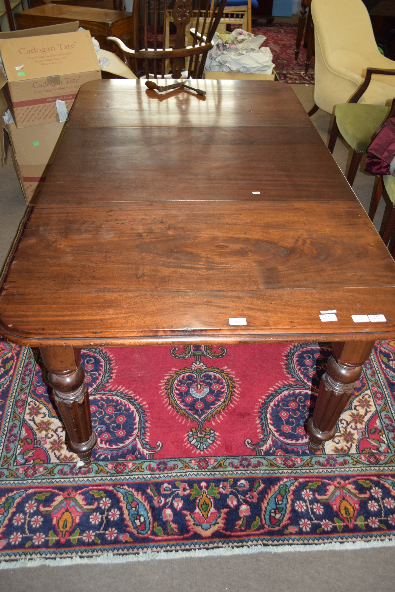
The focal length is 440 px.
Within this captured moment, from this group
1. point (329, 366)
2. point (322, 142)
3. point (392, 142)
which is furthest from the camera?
point (392, 142)

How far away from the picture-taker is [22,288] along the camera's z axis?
38.9 inches

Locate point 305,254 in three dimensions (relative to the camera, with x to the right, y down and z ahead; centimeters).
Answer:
(28, -11, 111)

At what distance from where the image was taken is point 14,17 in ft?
14.3

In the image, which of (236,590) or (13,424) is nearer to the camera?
(236,590)

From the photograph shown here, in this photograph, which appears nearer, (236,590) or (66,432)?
(236,590)

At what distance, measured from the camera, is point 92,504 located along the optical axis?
125 cm

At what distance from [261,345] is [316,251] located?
0.66m

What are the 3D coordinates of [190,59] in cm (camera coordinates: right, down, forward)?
(-4, -128, 235)

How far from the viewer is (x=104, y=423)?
4.73ft

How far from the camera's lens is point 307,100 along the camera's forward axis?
3.56m

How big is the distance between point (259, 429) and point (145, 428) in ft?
1.23

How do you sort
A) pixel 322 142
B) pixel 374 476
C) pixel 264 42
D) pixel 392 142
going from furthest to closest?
pixel 264 42, pixel 392 142, pixel 322 142, pixel 374 476

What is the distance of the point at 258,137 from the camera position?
5.25ft

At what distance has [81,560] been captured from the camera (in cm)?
114

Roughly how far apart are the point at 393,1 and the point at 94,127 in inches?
135

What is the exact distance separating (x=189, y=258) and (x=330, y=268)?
0.35m

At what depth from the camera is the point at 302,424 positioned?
1461 mm

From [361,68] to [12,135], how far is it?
2.22 m

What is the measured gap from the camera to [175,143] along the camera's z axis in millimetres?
1535

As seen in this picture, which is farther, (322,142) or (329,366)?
(322,142)

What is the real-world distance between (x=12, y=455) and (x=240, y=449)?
0.71 meters

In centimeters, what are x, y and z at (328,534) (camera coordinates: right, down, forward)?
(36, 66, 121)
